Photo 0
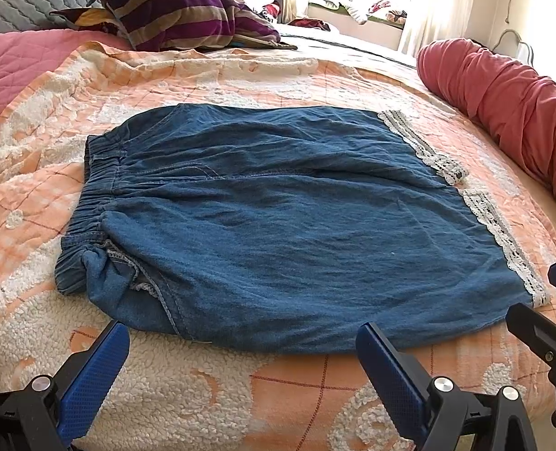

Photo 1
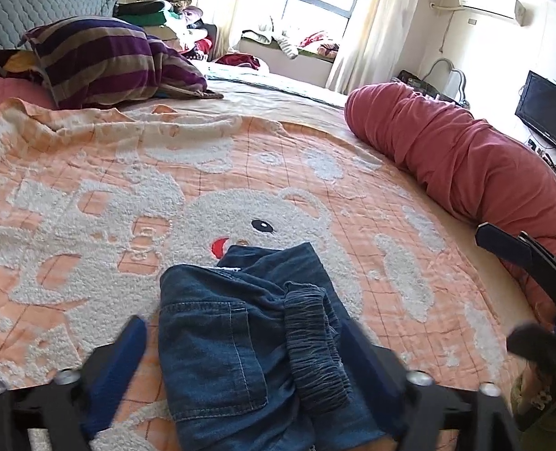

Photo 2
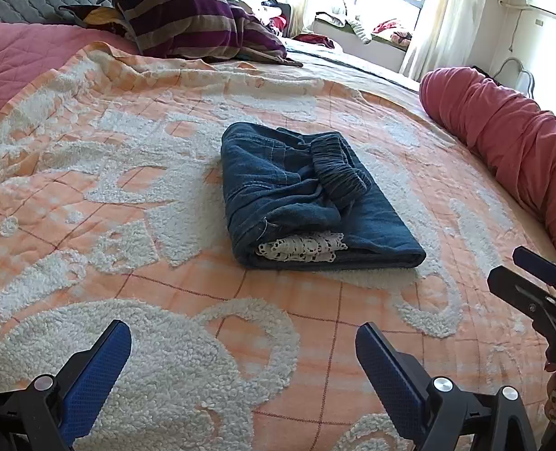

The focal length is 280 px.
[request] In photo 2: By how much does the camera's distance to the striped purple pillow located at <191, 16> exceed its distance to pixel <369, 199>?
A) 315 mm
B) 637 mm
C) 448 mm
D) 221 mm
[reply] D
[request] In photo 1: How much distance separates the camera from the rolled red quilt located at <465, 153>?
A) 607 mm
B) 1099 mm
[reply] A
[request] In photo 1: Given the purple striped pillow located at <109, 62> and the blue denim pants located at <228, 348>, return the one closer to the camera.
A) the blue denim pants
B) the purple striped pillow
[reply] A
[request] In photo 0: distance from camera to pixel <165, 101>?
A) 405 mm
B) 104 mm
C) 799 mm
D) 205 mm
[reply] A
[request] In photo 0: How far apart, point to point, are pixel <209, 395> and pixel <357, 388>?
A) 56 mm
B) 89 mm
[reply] B
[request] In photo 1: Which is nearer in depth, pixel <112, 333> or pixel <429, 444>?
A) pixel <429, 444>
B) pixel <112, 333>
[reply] A
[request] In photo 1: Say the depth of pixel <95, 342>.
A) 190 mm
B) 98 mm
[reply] A
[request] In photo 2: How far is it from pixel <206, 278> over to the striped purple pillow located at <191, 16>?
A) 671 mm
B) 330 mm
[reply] A
